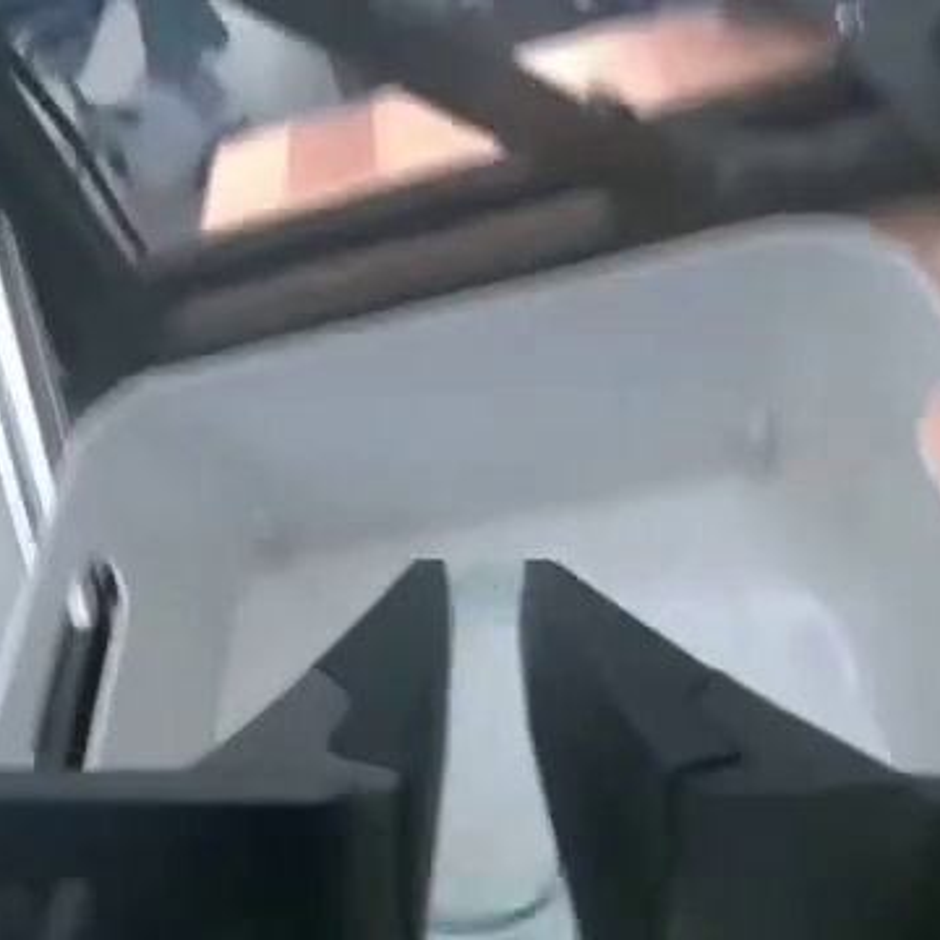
- For the next grasp on the pale grey-white shallow plastic bin near (633, 416), shift left or shift right?
- right
- how much further does the gripper need to advance to be level with the pale grey-white shallow plastic bin near (633, 416)
(Unit: cm) Roughly is fine. Write numbers in words.
- twelve centimetres
